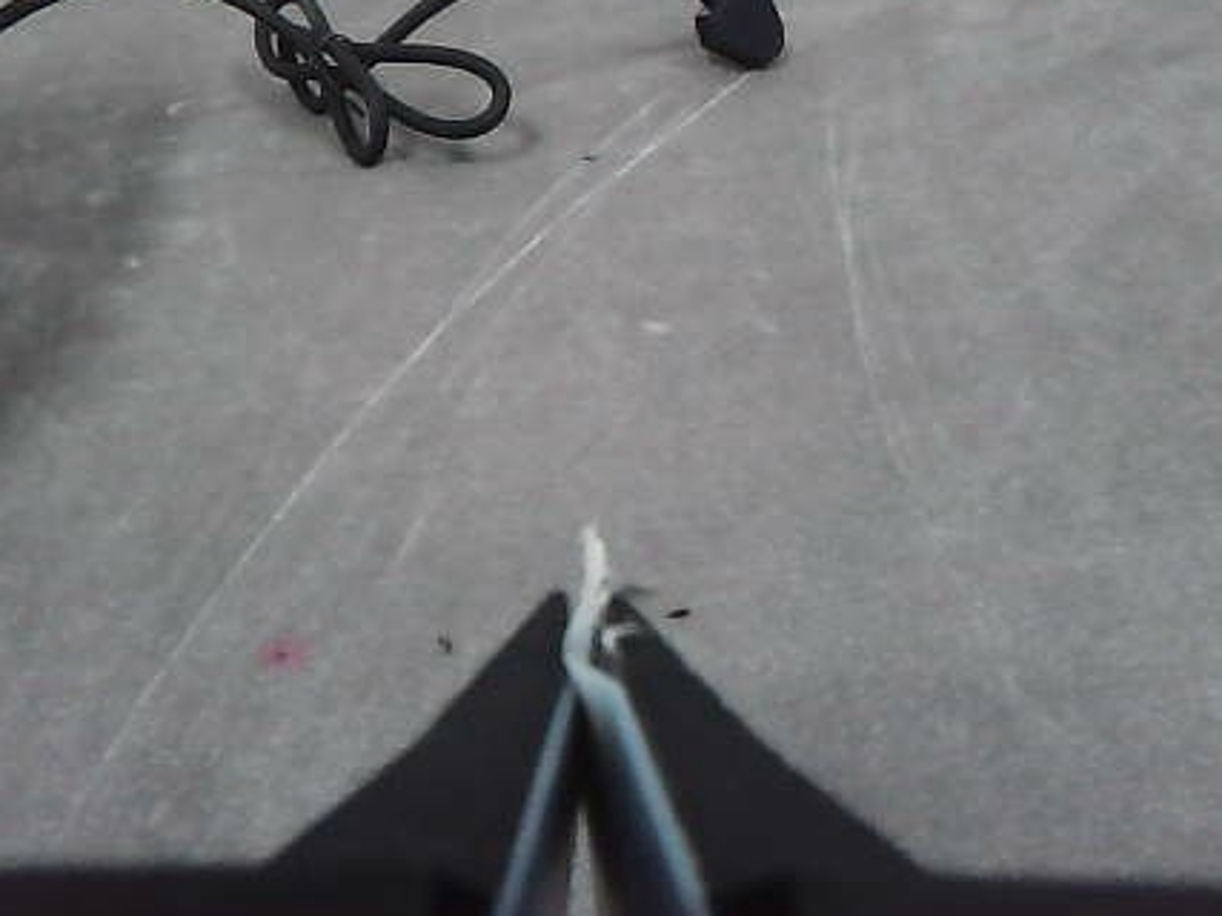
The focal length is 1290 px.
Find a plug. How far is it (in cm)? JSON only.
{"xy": [742, 27], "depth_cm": 52.9}
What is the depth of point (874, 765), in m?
0.25
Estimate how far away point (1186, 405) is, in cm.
33.5
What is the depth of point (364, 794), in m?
0.09
